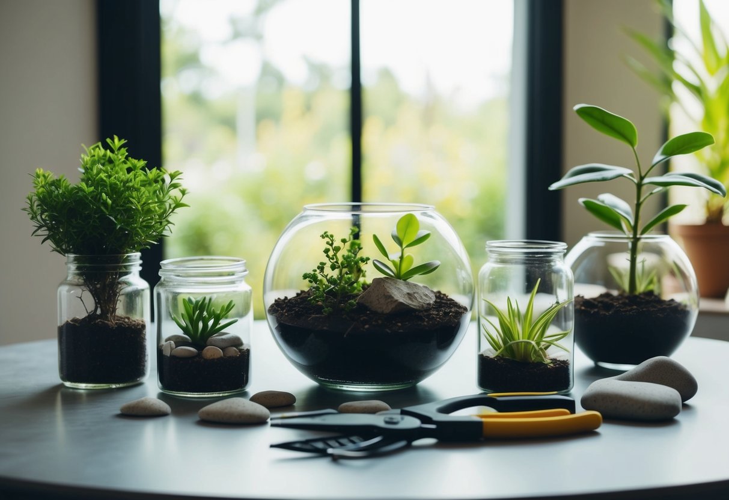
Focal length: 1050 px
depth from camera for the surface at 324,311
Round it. 107 cm.
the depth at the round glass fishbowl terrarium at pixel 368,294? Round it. 108 cm.
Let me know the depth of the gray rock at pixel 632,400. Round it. 101 cm.
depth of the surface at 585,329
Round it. 124 cm.
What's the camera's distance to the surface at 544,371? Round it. 109 cm.
